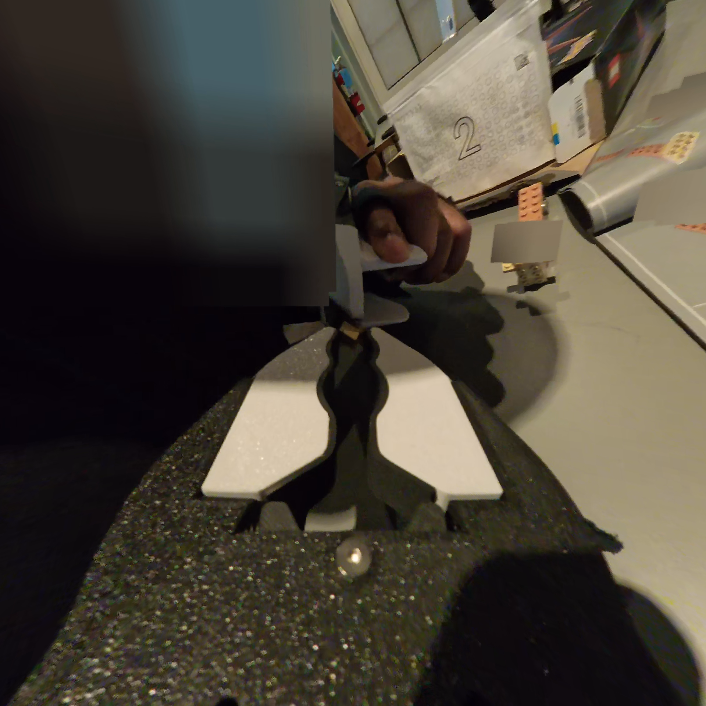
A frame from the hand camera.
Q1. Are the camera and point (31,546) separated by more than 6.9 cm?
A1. Yes.

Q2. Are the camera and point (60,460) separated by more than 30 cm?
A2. No.

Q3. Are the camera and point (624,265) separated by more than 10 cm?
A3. Yes.

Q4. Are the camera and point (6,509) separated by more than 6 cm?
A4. Yes.

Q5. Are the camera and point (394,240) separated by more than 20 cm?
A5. No.

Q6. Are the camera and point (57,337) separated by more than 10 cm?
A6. Yes.

